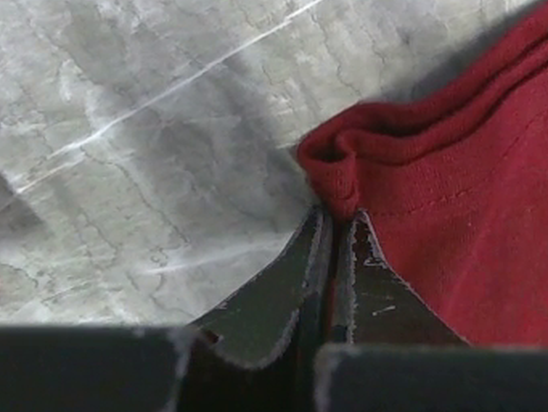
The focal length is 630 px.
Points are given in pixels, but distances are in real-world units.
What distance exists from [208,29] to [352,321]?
2.73 inches

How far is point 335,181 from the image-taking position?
0.478 feet

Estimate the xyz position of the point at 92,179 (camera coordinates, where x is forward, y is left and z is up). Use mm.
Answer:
(135, 37, 6)

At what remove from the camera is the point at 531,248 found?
0.174 metres

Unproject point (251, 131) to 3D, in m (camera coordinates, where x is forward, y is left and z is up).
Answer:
(0.139, 0.005, 0.016)

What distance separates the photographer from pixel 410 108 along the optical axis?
0.144 metres

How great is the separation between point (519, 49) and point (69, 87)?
10.1cm

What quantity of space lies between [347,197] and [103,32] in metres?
0.065

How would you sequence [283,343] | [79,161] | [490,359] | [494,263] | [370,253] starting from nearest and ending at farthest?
[490,359], [283,343], [370,253], [79,161], [494,263]

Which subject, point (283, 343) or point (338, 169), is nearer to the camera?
point (283, 343)

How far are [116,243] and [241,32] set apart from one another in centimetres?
5.3

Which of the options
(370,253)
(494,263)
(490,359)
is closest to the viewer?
(490,359)

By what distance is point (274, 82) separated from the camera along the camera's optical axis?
13.5 centimetres

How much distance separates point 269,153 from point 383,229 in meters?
0.036

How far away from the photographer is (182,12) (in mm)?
123

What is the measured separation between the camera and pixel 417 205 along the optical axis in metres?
0.153

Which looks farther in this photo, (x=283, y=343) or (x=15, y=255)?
(x=15, y=255)

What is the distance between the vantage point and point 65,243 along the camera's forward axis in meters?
0.140

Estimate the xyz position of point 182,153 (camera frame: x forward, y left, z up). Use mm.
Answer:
(137, 19, 11)

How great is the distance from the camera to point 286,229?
0.153 m

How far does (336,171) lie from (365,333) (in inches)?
2.73

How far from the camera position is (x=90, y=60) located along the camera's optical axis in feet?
0.405

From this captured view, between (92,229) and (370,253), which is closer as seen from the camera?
(370,253)
